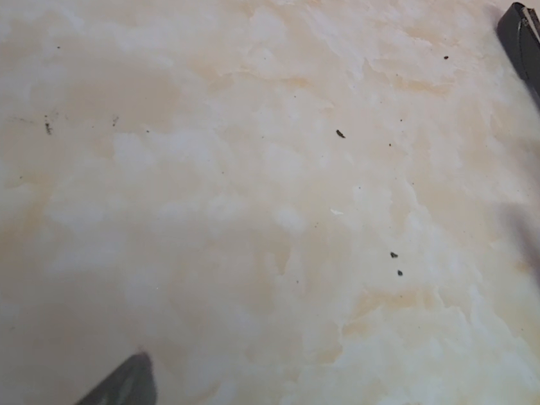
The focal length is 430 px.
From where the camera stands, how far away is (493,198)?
0.902ft

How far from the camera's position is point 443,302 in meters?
0.24

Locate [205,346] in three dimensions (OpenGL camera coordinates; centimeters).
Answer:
(-2.4, -5.5, -20.0)

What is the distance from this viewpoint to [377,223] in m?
0.24

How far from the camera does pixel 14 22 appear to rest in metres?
0.23

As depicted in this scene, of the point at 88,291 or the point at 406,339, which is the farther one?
the point at 406,339

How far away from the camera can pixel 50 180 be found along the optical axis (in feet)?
0.68

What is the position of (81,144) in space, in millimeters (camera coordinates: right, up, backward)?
(-83, 27, -217)

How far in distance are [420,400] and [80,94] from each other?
21.5cm

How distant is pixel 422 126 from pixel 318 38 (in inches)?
3.59

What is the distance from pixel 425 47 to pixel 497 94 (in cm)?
7.2

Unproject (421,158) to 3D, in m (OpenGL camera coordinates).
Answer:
(0.100, 0.027, -0.270)

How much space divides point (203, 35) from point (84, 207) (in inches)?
4.42

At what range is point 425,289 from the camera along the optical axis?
0.777 feet

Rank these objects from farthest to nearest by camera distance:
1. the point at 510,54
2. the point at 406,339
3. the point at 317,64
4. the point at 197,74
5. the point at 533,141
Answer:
the point at 510,54 → the point at 533,141 → the point at 317,64 → the point at 197,74 → the point at 406,339

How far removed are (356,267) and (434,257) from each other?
5.2 centimetres

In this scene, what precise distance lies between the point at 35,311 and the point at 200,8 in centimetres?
17.0

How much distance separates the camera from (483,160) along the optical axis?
0.29 meters

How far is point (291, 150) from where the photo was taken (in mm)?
246

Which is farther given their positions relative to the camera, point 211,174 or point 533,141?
point 533,141

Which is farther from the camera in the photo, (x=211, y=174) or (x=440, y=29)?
(x=440, y=29)

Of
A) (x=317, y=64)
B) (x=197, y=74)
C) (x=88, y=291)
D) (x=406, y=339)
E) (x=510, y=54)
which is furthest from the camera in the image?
(x=510, y=54)

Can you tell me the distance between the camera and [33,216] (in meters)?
0.20
